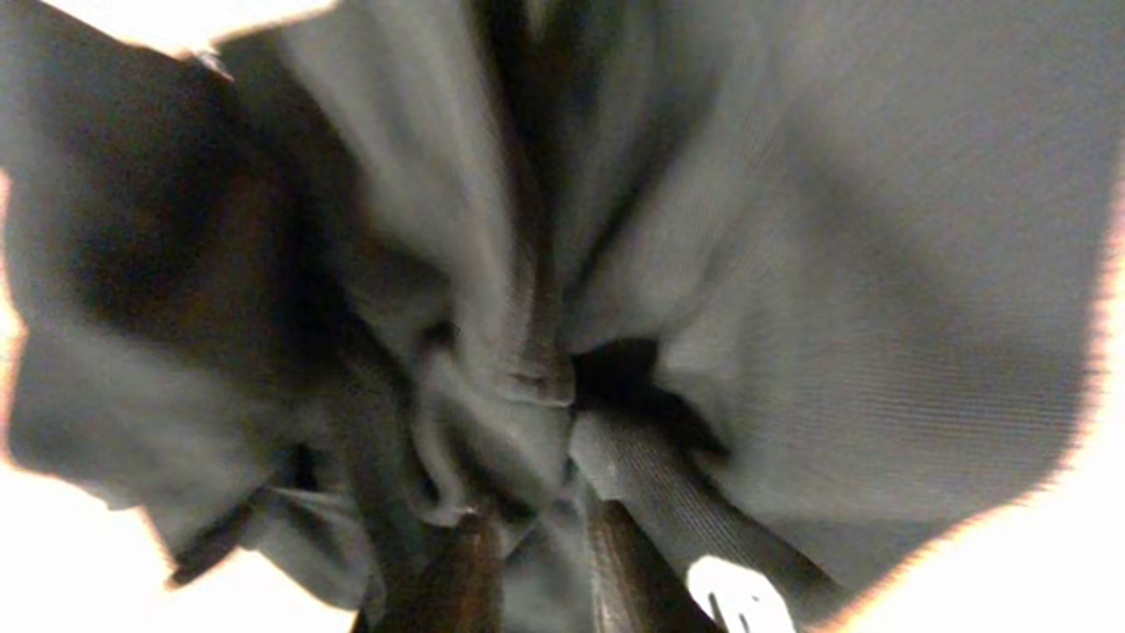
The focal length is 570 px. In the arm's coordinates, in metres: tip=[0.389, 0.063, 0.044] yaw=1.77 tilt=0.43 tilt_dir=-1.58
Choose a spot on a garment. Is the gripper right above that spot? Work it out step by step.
Garment: pixel (549, 255)
Going straight down, the gripper lands at: (629, 415)
Gap right in the picture ≈ -0.020 m
Gap up in the picture ≈ 0.035 m
Picture right, in the arm's axes = (cos(yaw), sin(yaw)) = (cos(1.77), sin(1.77)) = (-0.198, 0.980)
Picture up, in the arm's axes = (-sin(yaw), cos(yaw)) = (-0.980, -0.198)
Move = gap right * picture right + gap up * picture up = -0.020 * (-0.198, 0.980) + 0.035 * (-0.980, -0.198) = (-0.030, -0.027) m
New position = tip + move = (0.389, 0.063) + (-0.030, -0.027) = (0.359, 0.036) m
Length of the move = sqrt((-0.030)^2 + (-0.027)^2) = 0.040 m
Lined up (within 0.02 m)? 0.040 >= 0.02, so no
